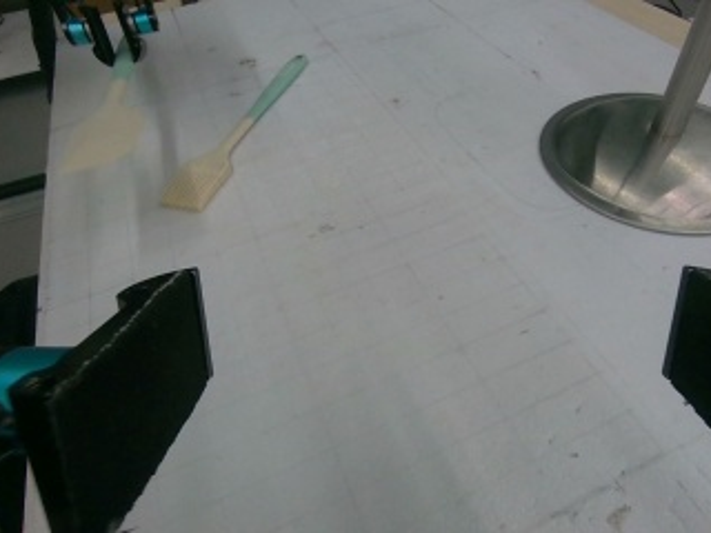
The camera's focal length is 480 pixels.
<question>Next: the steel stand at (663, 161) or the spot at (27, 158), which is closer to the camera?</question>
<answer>the steel stand at (663, 161)</answer>
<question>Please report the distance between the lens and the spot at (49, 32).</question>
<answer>approx. 47.6cm</answer>
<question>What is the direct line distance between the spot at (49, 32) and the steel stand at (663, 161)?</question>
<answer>approx. 54.1cm</answer>
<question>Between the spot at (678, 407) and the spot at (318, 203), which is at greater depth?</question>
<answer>the spot at (318, 203)</answer>
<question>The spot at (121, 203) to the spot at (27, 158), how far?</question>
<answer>approx. 149.0cm</answer>
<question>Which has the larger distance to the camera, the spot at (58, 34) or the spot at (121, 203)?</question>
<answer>the spot at (58, 34)</answer>
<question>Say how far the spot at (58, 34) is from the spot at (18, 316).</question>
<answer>approx. 29.9cm</answer>
